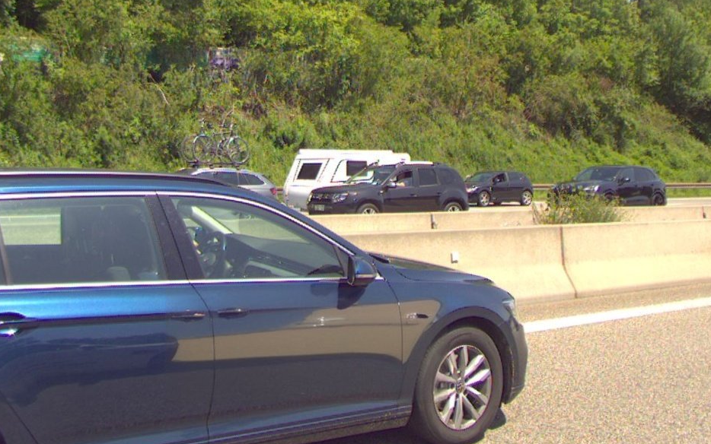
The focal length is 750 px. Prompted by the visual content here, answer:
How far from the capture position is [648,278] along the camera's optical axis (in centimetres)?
1026

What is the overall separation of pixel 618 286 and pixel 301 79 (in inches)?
1382

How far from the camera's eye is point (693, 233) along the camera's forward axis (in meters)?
11.2

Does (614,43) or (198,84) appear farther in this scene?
(614,43)

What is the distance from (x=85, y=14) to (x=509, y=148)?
28047mm

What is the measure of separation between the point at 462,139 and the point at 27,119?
26.1 metres

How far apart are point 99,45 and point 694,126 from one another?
175ft

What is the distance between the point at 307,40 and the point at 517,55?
658 inches

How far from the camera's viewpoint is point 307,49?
1760 inches

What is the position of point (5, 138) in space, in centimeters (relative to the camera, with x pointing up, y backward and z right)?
(326, -2919, -1441)

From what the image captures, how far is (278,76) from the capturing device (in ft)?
139

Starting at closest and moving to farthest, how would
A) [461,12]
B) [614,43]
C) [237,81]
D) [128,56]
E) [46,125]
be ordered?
[46,125], [128,56], [237,81], [461,12], [614,43]

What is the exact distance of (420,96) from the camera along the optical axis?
43.6m

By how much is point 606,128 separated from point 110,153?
38.5 m

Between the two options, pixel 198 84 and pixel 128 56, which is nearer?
pixel 128 56

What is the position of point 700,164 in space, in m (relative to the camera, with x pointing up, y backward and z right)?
(3.94, -55.05, 23.42)

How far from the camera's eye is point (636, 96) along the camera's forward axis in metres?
61.1

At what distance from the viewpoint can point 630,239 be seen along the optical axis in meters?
10.3

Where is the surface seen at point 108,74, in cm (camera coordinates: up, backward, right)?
(626, -3172, -1094)

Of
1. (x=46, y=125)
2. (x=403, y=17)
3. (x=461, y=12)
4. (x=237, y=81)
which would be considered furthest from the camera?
(x=461, y=12)

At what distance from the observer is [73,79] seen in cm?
3097

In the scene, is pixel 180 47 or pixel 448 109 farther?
pixel 448 109

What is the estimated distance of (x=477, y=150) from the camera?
153 ft
